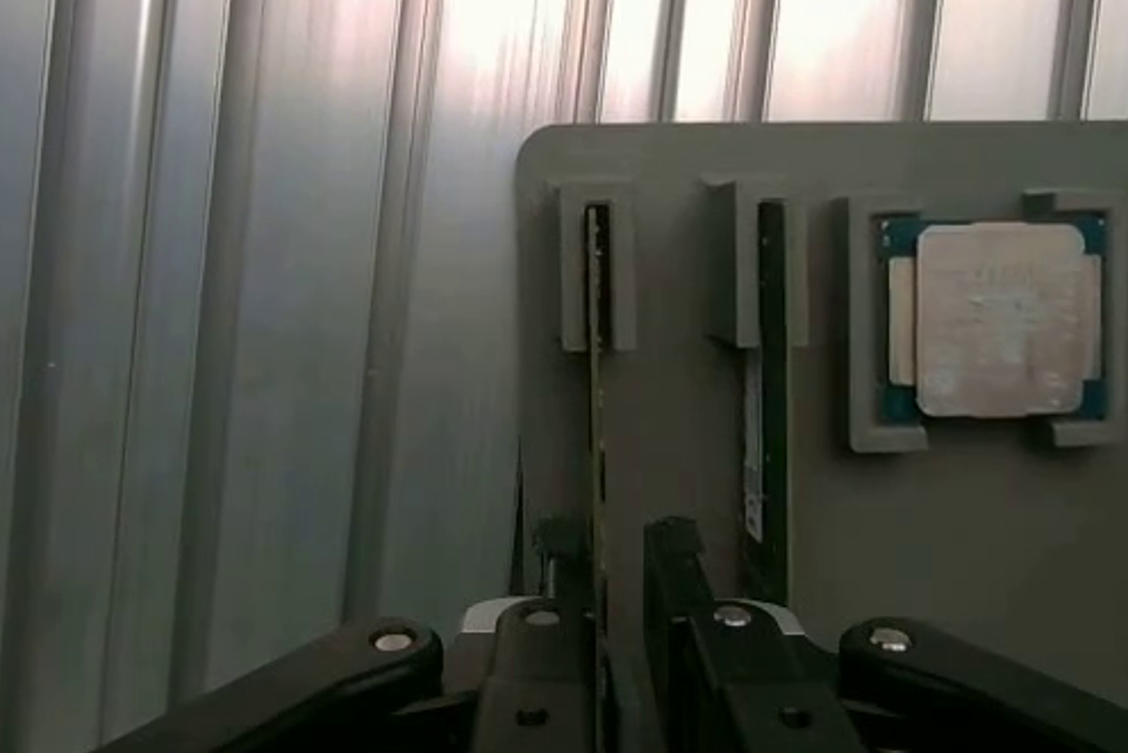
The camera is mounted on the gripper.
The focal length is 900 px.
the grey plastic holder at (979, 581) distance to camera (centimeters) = 21.3
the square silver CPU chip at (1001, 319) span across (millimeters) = 42
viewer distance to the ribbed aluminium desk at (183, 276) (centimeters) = 21.0
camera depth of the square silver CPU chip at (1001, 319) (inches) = 7.8
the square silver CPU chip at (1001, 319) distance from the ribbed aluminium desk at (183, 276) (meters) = 0.188
